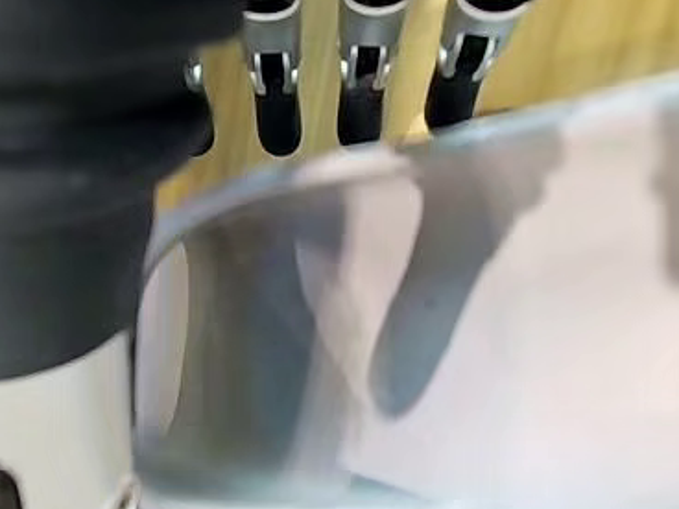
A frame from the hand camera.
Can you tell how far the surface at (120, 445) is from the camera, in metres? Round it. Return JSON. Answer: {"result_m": 0.07}
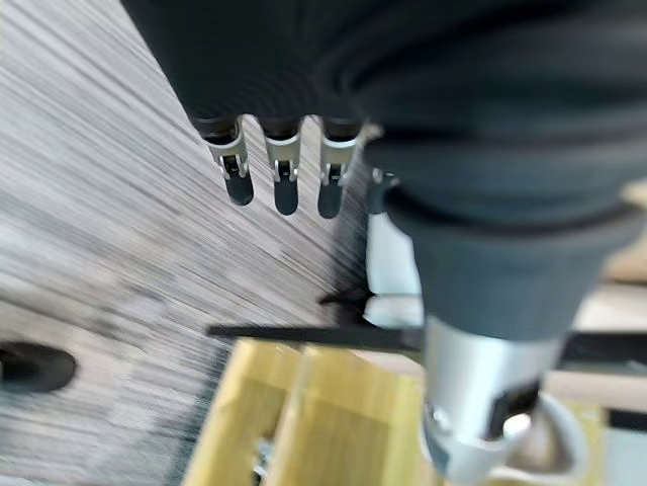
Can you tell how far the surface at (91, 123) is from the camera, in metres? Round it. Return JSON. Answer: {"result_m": 0.51}
